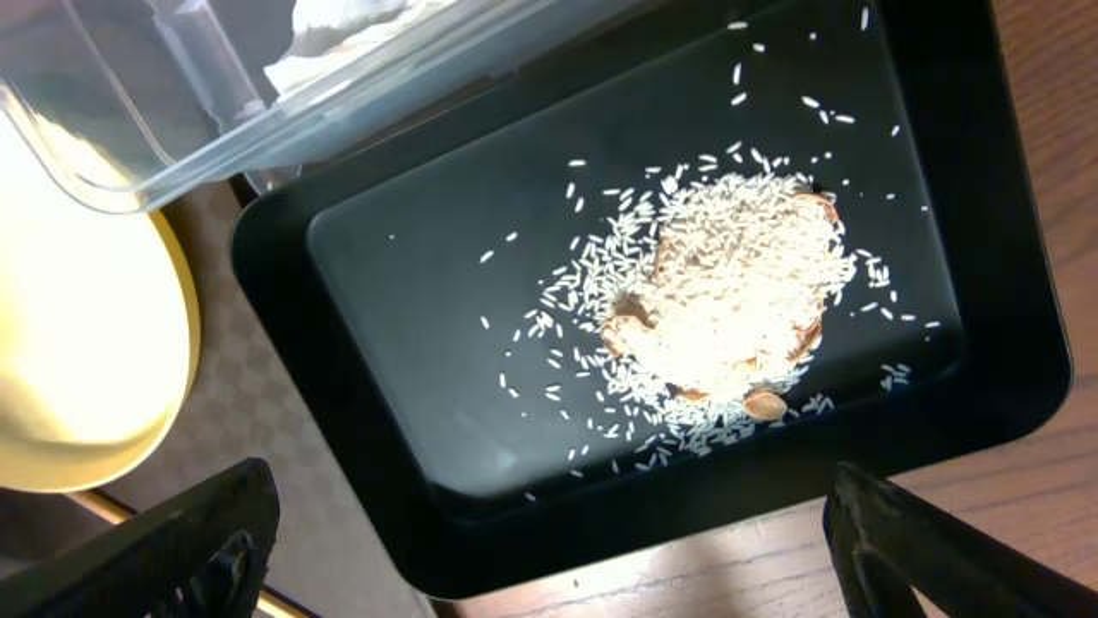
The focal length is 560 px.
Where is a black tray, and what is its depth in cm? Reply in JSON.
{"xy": [371, 289], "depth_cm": 25.1}
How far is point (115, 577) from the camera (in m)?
0.062
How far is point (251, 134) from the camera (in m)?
0.140
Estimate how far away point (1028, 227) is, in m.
0.192
